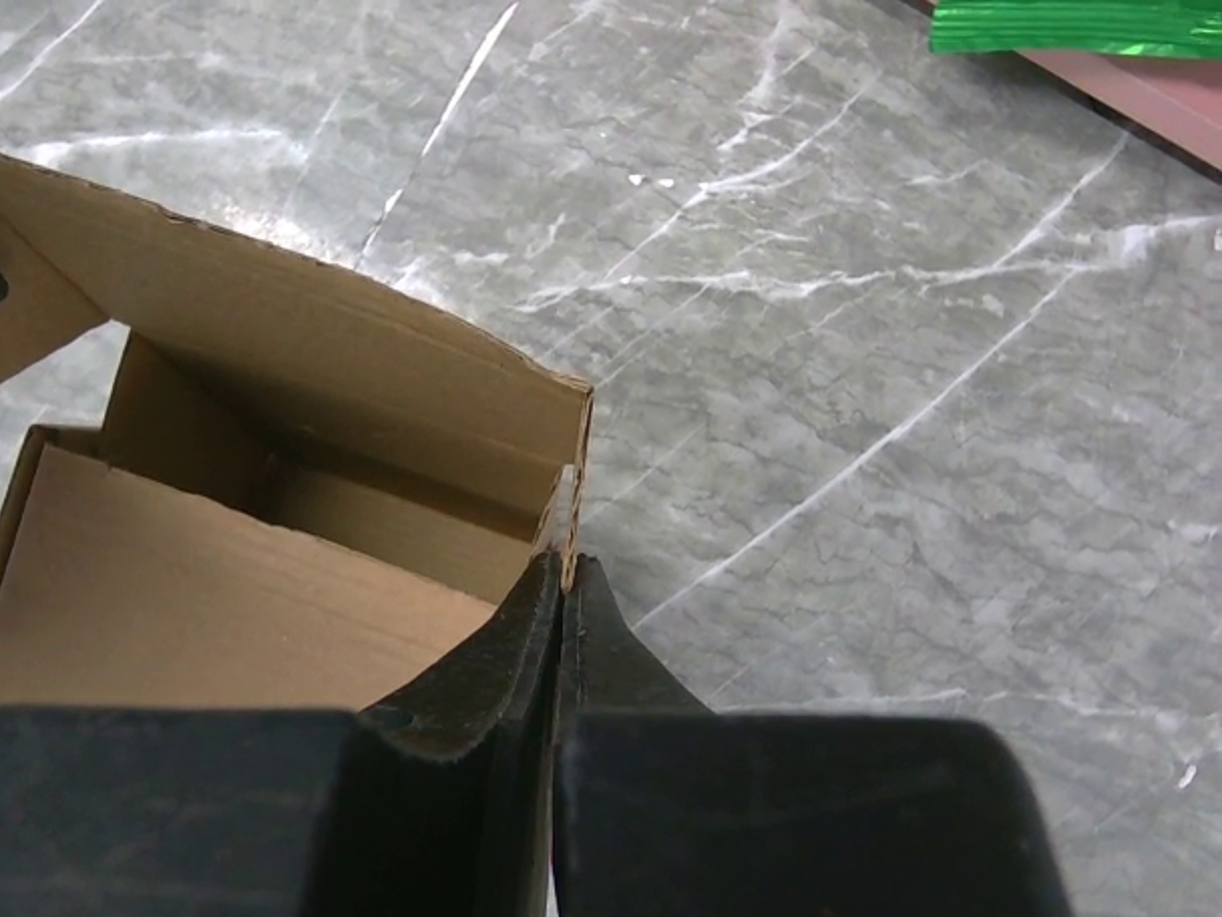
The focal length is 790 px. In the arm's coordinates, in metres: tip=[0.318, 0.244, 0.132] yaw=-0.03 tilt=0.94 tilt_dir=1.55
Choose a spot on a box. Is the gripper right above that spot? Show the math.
Box: pixel (312, 491)
Where the gripper would land: (585, 556)
Gap right in the picture ≈ -0.087 m
Gap up in the picture ≈ 0.020 m
Picture right, in the arm's axes = (cos(yaw), sin(yaw)) = (cos(-0.03), sin(-0.03)) = (1.000, -0.030)
Picture up, in the arm's axes = (-sin(yaw), cos(yaw)) = (0.030, 1.000)
Move = gap right × picture right + gap up × picture up = -0.087 × (1.000, -0.030) + 0.020 × (0.030, 1.000) = (-0.086, 0.023) m
Goal = tip + move = (0.318, 0.244) + (-0.086, 0.023) = (0.232, 0.267) m
Length of the move = √((-0.086)² + 0.023²) = 0.089 m
Lined up (within 0.02 m)? 0.089 ≥ 0.02, so no
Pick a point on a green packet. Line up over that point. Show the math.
Green packet: pixel (1032, 29)
Where the gripper would land: (585, 556)
Gap right in the picture ≈ 0.134 m
Gap up in the picture ≈ 0.159 m
Picture right, in the arm's axes = (cos(yaw), sin(yaw)) = (cos(-0.03), sin(-0.03)) = (1.000, -0.030)
Picture up, in the arm's axes = (-sin(yaw), cos(yaw)) = (0.030, 1.000)
Move = gap right × picture right + gap up × picture up = 0.134 × (1.000, -0.030) + 0.159 × (0.030, 1.000) = (0.139, 0.155) m
Goal = tip + move = (0.318, 0.244) + (0.139, 0.155) = (0.457, 0.399) m
Length of the move = √(0.139² + 0.155²) = 0.208 m
Lined up before the move (within 0.02 m)? 0.208 ≥ 0.02, so no
